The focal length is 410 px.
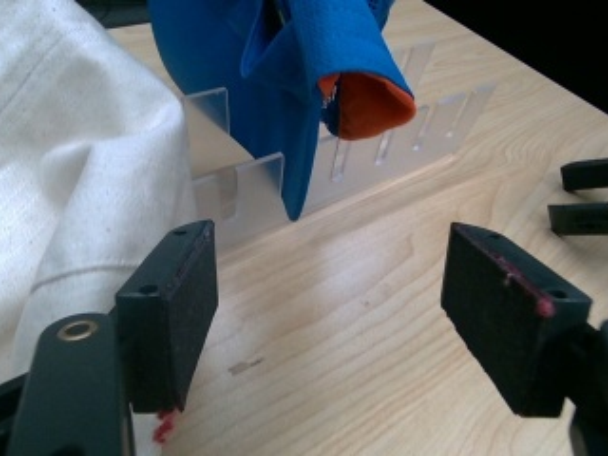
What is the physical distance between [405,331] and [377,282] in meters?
0.035

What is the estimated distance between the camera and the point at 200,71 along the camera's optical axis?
248 millimetres

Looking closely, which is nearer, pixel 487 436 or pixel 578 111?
pixel 487 436

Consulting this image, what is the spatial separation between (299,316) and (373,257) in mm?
68

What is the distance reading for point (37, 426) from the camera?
0.155 feet

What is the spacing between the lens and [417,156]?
31.8cm

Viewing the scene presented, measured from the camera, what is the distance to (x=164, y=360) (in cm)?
6.9

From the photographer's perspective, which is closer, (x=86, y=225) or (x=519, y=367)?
(x=519, y=367)

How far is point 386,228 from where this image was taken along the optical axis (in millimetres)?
289

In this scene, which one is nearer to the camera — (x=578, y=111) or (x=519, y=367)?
(x=519, y=367)

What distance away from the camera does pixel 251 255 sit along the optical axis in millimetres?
254

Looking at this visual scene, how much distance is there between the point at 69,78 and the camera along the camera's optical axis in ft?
0.448

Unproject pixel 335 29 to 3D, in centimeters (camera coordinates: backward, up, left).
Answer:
(-12.6, 6.1, -0.9)

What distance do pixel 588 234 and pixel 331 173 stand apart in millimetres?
193

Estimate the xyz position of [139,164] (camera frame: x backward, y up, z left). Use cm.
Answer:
(-12.0, 1.9, 4.9)

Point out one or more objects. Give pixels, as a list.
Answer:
- clear plastic slotted rack (335, 160)

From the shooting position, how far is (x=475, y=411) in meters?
0.218

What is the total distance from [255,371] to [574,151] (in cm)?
36.7
